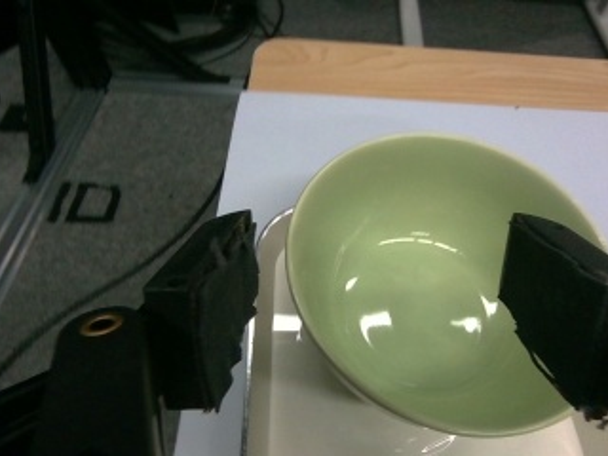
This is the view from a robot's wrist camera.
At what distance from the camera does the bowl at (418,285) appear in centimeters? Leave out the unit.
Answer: 20.4
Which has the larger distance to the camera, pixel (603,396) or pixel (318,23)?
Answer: pixel (318,23)
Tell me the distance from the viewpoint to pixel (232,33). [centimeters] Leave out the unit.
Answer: 133.0
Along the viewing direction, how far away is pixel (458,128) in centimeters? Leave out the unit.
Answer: 27.2
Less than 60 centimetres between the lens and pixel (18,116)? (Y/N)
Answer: N.
